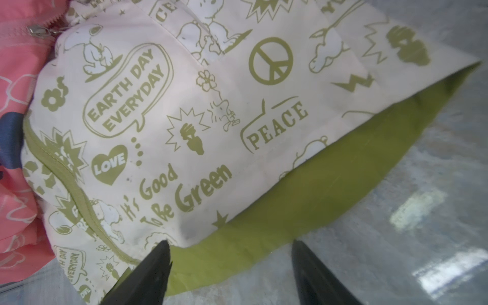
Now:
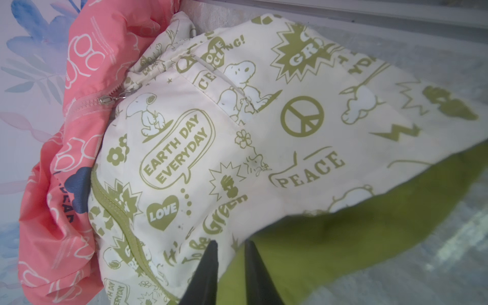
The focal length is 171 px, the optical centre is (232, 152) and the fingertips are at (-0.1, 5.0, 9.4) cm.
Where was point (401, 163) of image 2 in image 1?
[351, 114]
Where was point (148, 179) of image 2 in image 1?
[93, 126]
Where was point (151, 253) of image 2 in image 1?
[104, 211]
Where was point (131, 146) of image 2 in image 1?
[71, 86]
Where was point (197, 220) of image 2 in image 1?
[149, 172]
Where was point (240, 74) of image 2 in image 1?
[206, 7]
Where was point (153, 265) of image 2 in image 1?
[106, 224]
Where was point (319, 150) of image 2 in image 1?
[286, 100]
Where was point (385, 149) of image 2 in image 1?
[342, 100]
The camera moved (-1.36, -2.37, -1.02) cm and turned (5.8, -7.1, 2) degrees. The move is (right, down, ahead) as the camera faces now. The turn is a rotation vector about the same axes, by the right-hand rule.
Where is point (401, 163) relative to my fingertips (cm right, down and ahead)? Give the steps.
Same point in image 1: (351, 114)
Lens distortion: small
Corrected for the turn = (351, 114) rotated by (-5.8, 7.1, -2) degrees = (381, 124)
Parallax in y = 124 - 163 = -39 px
Pixels from centre = 124 - 152 = -28 px
Depth = (focal length × move down - pixels from centre × move ahead) / parallax = (171 × (-2.37) - (-28) × (-1.02)) / (-39) = (-405.27 - 28.56) / (-39) = -433.83 / (-39) = 11.1 cm
Right of the camera = (x - centre x) × depth / focal length = (401 - 232) × 11.1 / 171 = 11.0 cm
Down from the camera = (y - centre y) × depth / focal length = (163 - 152) × 11.1 / 171 = 0.7 cm
Offset = (right, down, depth) - fingertips = (11.0, 0.7, 11.1) - (-0.1, 5.0, 9.4) = (11.1, -4.3, 1.7) cm
Is that point where the fingertips would close? no
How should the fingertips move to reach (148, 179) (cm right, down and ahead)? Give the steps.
Same point in image 1: (93, 126)
Lens distortion: small, but non-square pixels can throw off triangulation
Depth ≈ 15.0 cm
Right of the camera ≈ -7.3 cm
Down from the camera ≈ 2.2 cm
Offset = (right, down, depth) - fingertips = (-7.3, 2.2, 15.0) - (-0.1, 5.0, 9.4) = (-7.2, -2.8, 5.6) cm
Is that point where the fingertips would close? no
